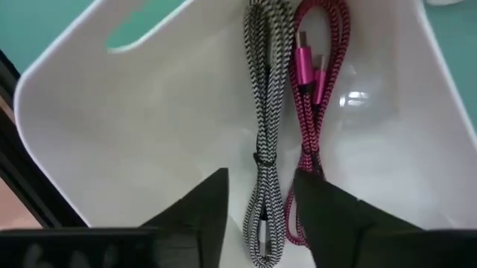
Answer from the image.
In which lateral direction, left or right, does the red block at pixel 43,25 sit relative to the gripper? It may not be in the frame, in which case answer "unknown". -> unknown
